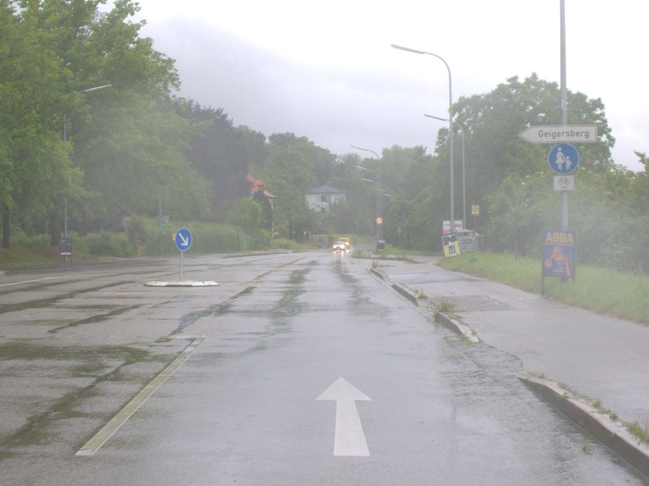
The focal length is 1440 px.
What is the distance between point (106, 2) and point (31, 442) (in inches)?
2812

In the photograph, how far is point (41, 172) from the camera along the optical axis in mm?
56547

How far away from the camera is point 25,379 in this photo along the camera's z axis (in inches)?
567

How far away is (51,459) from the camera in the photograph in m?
9.33

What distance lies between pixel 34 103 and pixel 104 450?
2013 inches

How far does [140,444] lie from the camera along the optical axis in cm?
1019

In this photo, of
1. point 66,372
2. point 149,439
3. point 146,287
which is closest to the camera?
point 149,439

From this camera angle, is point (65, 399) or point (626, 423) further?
point (65, 399)

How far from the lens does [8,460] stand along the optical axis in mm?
9398

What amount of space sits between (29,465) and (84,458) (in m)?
0.59

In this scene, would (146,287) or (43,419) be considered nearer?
(43,419)

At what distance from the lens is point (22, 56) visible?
2320 inches

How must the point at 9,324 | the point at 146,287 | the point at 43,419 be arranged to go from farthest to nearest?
the point at 146,287 > the point at 9,324 > the point at 43,419

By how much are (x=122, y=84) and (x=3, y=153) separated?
2343 centimetres

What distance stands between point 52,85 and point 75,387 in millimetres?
45918

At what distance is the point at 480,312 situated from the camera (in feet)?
78.0

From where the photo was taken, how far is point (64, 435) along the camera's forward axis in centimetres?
1043

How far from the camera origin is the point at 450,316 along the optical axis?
23912mm

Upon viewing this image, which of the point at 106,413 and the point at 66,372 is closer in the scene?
the point at 106,413

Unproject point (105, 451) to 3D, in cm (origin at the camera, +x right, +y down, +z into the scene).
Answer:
(-147, 139, 967)

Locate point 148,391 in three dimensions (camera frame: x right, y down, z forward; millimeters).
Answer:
(-1610, 1350, 13159)

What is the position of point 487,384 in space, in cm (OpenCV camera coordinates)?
(156, 134, 1376)

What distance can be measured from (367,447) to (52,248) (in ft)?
234
